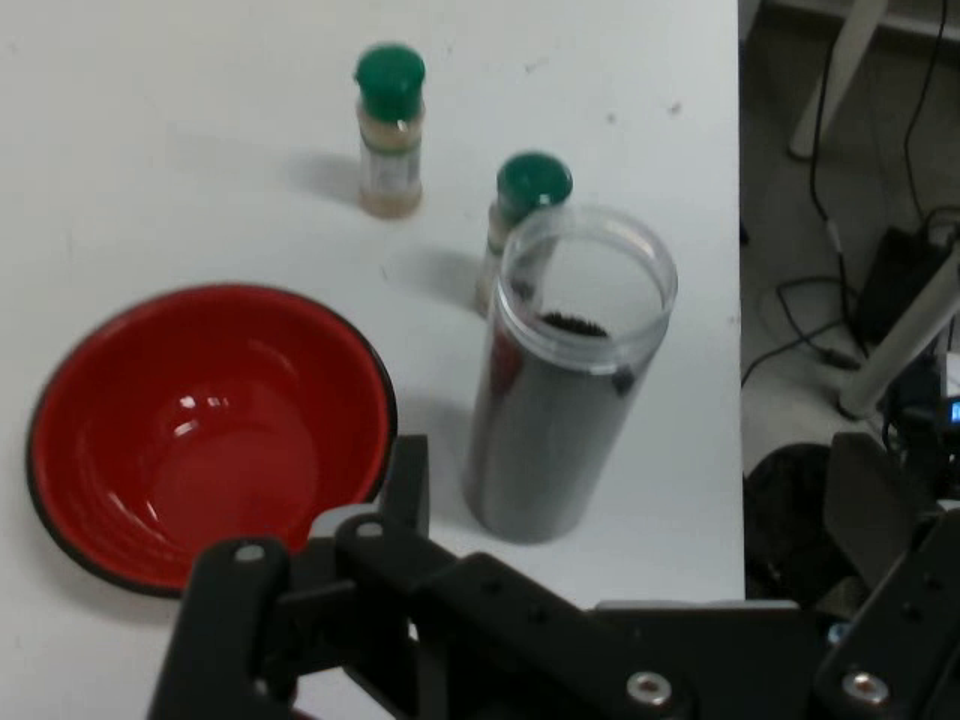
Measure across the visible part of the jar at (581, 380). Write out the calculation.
Physical size ≈ 5.8 cm
Endpoints: (486, 353), (635, 396)
Apparent size = √((635 - 486)² + (396 - 353)²) = 155 px
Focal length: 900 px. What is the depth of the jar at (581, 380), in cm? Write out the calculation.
Distance = focal length · physical size / apparent size = 900 · 5.8 / 155 = 33.7 cm
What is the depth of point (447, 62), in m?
0.63
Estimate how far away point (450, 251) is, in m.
0.54
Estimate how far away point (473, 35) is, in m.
0.65
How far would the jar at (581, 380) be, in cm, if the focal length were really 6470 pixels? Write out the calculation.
Distance = focal length · physical size / apparent size = 6470 · 5.8 / 155 = 242.1 cm
